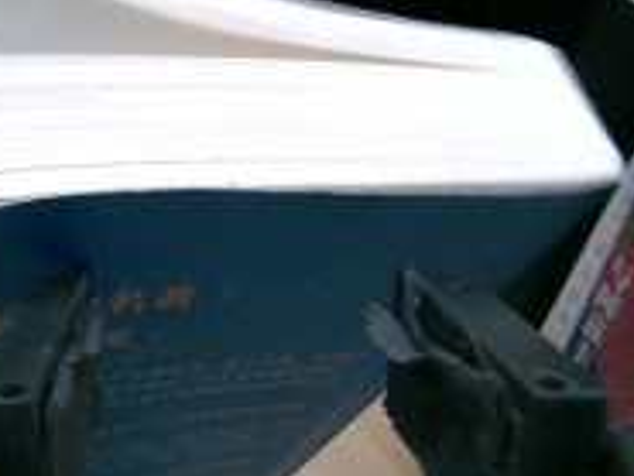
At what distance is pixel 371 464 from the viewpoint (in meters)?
0.355

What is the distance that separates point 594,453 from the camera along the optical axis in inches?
3.04

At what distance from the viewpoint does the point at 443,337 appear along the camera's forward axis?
9.3 cm

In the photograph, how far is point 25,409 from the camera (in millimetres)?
65

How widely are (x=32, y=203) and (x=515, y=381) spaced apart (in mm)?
67

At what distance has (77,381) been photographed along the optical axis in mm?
77

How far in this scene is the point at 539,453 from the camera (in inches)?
3.00

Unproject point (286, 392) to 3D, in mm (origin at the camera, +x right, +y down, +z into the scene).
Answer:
(-8, 39, 190)

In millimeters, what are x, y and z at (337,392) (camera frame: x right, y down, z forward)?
(5, 41, 202)

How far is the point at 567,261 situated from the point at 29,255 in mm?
245

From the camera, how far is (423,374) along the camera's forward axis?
3.62 inches

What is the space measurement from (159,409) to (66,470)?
0.333 ft

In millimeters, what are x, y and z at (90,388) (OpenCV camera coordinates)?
(-26, 18, 84)

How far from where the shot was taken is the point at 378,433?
372mm

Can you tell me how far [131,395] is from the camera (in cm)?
16.1
